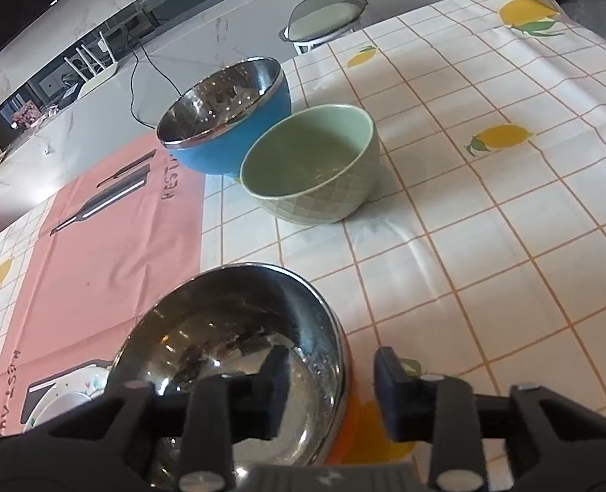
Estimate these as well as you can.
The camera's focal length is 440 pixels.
In this photo, of the surface at (596, 44) and the surface at (71, 71), the one closer to the camera is the surface at (596, 44).
Seen from the camera, of the surface at (503, 280) and the surface at (252, 165) the further one is the surface at (252, 165).
The picture puts the surface at (422, 54) at a depth of 42.1 centimeters.
